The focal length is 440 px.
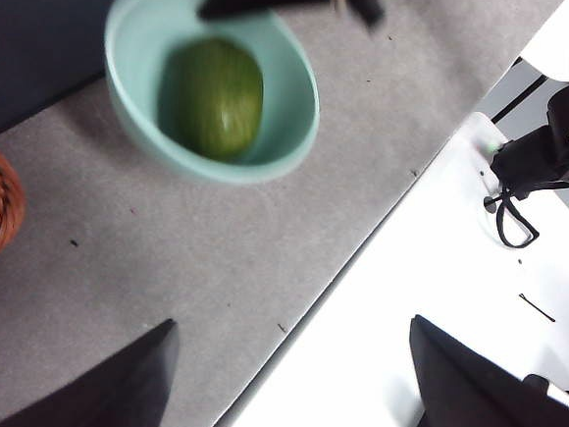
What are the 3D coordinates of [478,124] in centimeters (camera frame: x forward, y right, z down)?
(52.5, 22.9, -10.6)

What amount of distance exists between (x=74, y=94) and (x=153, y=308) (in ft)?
0.539

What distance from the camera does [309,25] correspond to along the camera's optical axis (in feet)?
1.487

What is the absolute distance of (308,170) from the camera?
1.308ft

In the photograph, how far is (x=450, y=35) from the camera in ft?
1.811

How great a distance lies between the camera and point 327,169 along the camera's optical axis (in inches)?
16.05

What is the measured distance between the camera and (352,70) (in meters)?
0.461

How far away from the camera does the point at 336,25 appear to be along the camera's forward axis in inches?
18.54

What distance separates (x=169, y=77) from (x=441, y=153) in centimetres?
31.4

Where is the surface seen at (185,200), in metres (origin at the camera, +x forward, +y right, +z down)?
(0.340, -0.075, -0.010)

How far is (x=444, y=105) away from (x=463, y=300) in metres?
0.222

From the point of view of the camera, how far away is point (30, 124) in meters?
0.309

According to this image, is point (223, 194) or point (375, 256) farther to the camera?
point (375, 256)

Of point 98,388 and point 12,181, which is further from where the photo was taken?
point 12,181

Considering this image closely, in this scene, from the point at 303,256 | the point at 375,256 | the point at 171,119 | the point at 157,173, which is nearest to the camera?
the point at 171,119

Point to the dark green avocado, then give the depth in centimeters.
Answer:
(215,98), 27.5 centimeters

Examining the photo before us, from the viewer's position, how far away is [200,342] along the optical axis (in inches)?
12.34

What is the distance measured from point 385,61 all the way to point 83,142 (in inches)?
12.66
